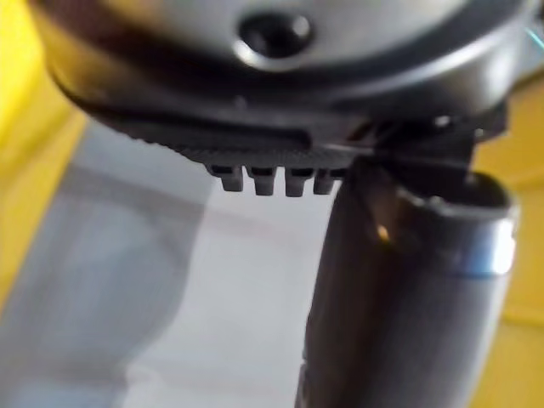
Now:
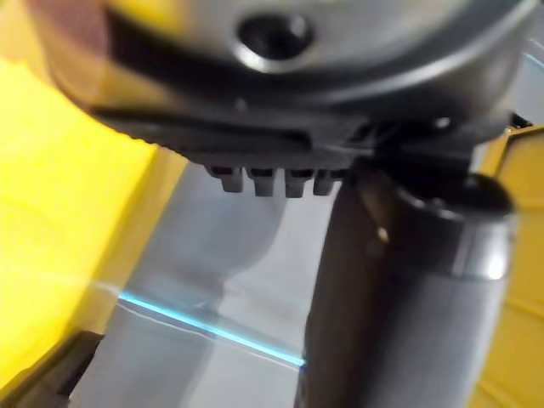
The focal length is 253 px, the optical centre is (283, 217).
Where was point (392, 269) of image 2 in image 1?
on the gripper
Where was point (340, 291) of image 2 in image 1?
on the gripper
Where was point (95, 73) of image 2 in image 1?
moved
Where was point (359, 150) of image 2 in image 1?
on the gripper
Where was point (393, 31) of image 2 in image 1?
moved
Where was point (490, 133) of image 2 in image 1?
on the gripper
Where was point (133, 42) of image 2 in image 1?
on the gripper
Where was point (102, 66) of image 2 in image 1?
moved
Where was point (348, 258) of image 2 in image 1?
on the gripper
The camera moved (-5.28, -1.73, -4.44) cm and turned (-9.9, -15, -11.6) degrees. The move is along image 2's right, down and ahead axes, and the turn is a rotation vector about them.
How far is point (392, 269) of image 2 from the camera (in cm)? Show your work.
In image 1: it moves with the camera, so can't triangulate
Depth ≈ 5.2 cm
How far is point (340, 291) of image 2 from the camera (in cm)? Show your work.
In image 1: it moves with the camera, so can't triangulate
Depth ≈ 6.4 cm
